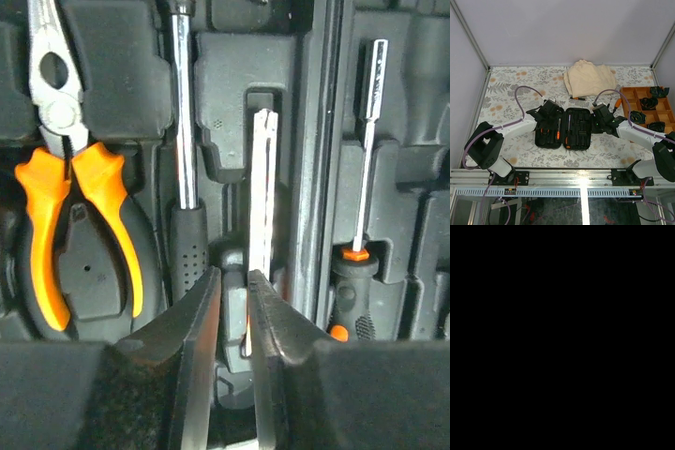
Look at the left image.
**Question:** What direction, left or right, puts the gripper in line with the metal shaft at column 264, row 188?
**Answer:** right

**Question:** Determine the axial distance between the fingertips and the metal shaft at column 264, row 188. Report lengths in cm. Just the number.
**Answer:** 3.6

